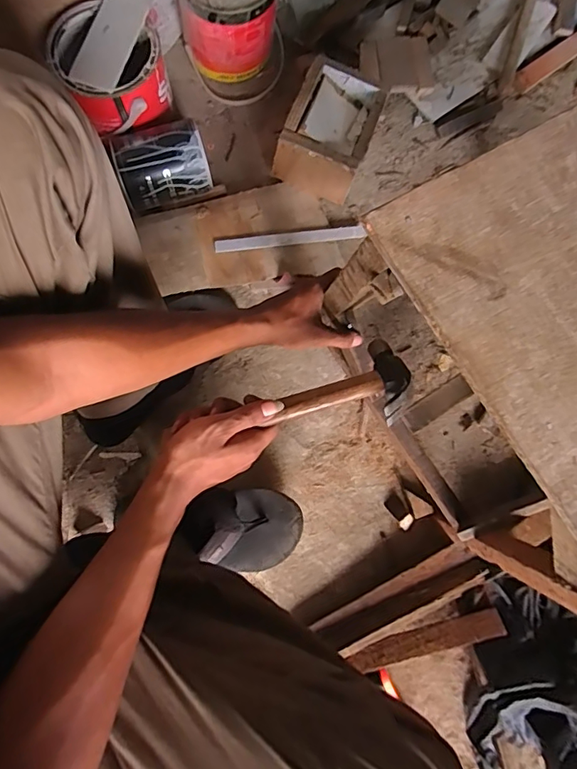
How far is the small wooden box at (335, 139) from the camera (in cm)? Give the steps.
Edge pixels: (352, 69), (301, 190)
True span ≈ 20.4 cm
Span in the image = √((352 − 301)² + (190 − 69)²) = 131 px
Focal length ≈ 480 px
Distance = focal length × true span / span in the image = 480 × 20.4 / 131 = 74.7 cm
